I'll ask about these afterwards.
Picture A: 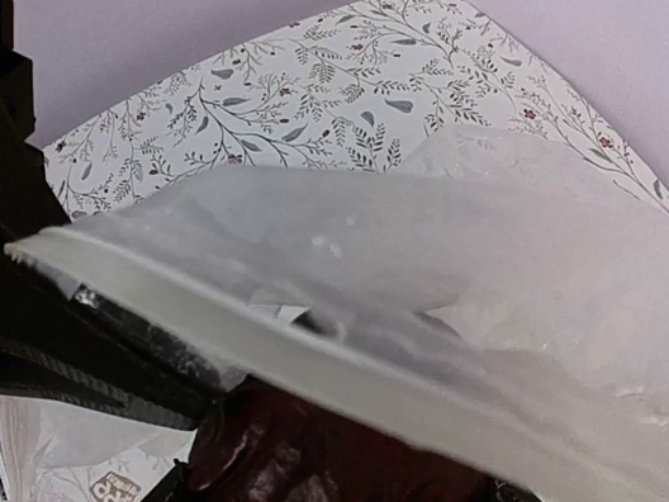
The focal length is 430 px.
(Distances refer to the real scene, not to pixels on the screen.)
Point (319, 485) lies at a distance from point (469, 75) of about 48.4 centimetres.
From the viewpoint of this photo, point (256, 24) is 57.2 centimetres away.
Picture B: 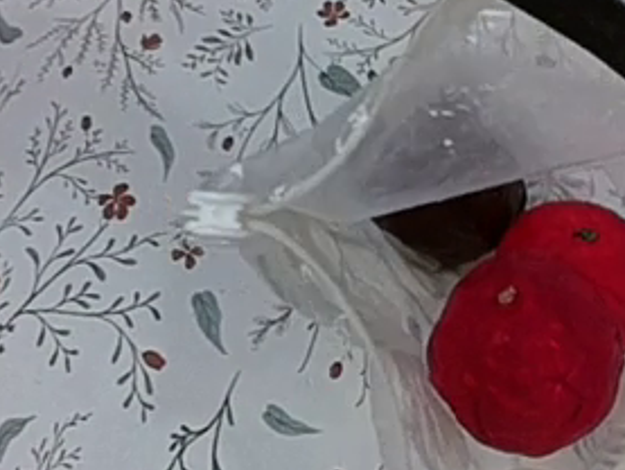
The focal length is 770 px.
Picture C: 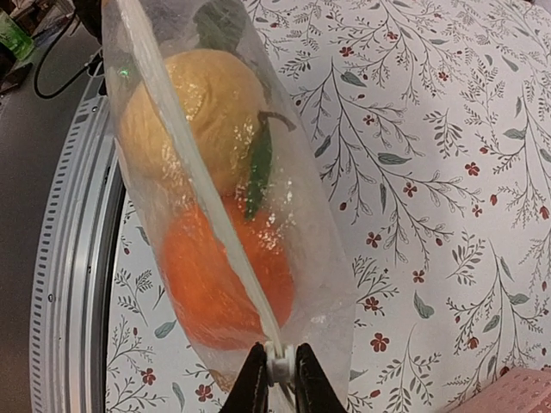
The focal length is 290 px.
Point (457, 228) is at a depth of 24.4 centimetres.
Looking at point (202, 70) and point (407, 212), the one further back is point (407, 212).
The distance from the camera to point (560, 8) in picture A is 39.6 centimetres.
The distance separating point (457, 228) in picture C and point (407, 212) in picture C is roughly 5.4 centimetres.
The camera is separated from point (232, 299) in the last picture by 11.8 centimetres.
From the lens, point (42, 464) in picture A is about 29.4 centimetres away.
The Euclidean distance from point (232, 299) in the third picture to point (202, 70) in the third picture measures 10.3 centimetres.
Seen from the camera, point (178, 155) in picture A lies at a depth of 44.1 centimetres.
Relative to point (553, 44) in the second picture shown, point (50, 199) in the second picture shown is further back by 21.8 centimetres.
